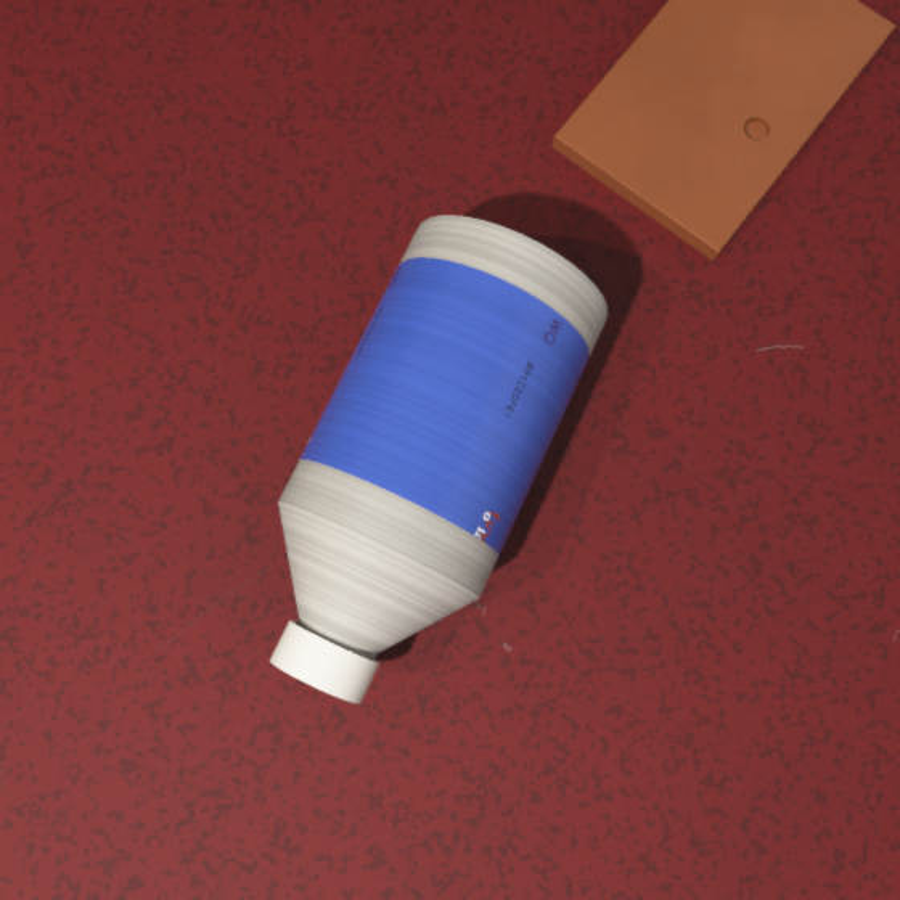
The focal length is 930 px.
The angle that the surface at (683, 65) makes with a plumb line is 90 deg.
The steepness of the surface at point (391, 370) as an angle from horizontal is 28 deg.
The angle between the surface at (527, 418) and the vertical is 42 deg.
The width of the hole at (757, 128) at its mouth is 1 centimeter.
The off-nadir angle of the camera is 12 deg.
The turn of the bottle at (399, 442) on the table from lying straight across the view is 65 deg.
